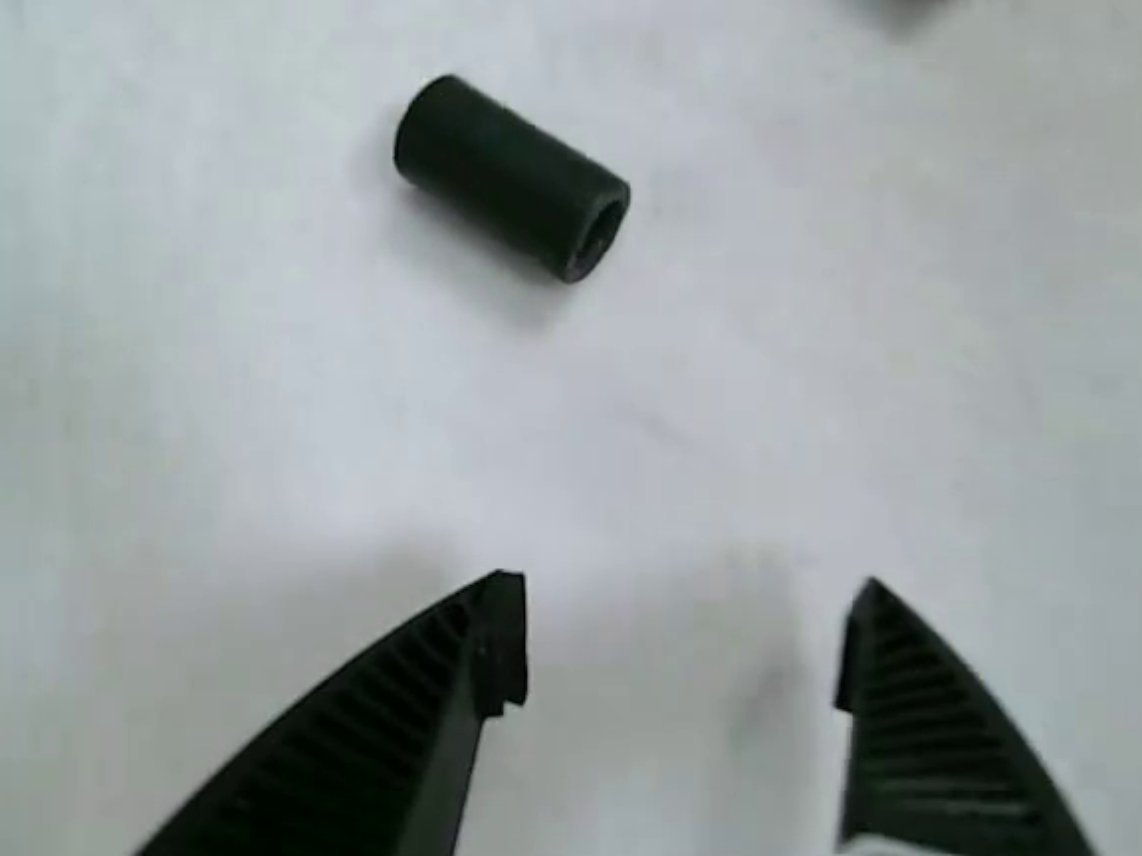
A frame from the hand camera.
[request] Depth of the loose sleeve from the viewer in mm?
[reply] 133
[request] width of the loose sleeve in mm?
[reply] 15
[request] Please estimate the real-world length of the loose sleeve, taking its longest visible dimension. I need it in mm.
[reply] 37
